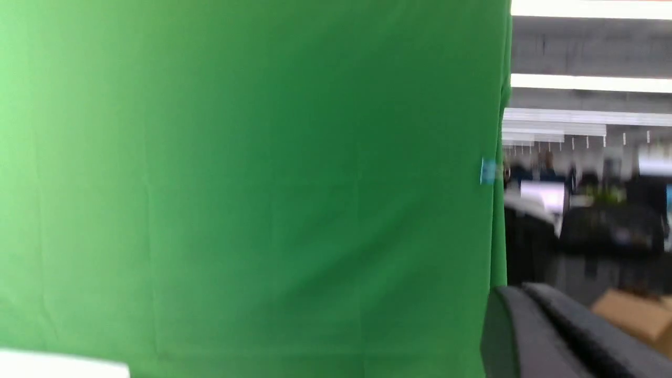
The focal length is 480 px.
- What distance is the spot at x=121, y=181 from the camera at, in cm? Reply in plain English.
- From the viewpoint of this photo, the spot at x=121, y=181 is 68.7 cm away.
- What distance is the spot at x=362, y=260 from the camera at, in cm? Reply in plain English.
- From the viewpoint of this photo, the spot at x=362, y=260 is 69.3 cm away.
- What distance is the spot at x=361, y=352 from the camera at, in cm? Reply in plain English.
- From the viewpoint of this photo, the spot at x=361, y=352 is 71.6 cm away.
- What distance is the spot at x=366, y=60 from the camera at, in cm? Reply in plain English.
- From the viewpoint of this photo, the spot at x=366, y=60 is 64.6 cm away.
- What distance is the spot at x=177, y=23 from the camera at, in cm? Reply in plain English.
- From the viewpoint of this photo, the spot at x=177, y=23 is 64.6 cm away.
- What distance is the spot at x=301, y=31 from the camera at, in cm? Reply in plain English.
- From the viewpoint of this photo, the spot at x=301, y=31 is 64.2 cm away.
